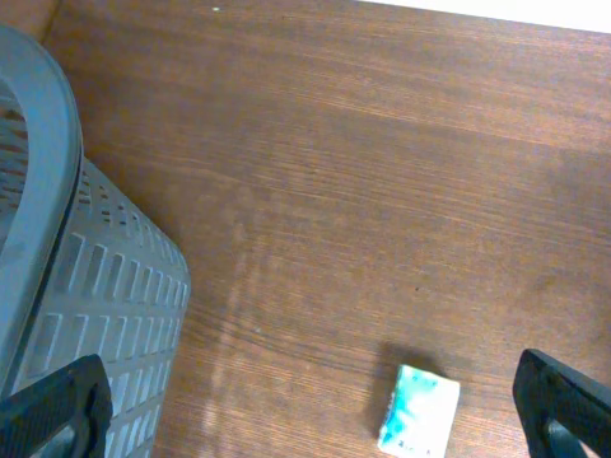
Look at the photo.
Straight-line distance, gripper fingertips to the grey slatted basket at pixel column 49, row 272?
11.6 cm
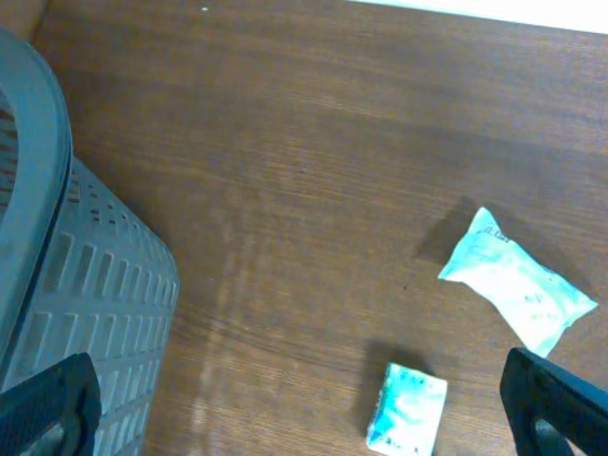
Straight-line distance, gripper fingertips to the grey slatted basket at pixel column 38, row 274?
11.6 cm
